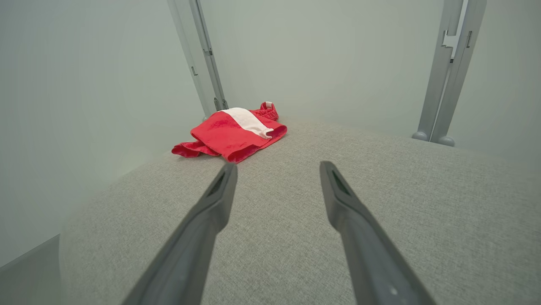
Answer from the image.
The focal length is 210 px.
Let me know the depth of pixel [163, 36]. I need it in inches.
It's 29.3 in away.

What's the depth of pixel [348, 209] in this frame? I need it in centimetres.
That's 8.0 cm.

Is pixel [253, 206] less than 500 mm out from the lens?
Yes.

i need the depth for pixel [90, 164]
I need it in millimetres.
Looks like 701 mm.

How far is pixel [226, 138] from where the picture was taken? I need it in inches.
Maybe 15.6 in.

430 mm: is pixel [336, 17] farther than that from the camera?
Yes.

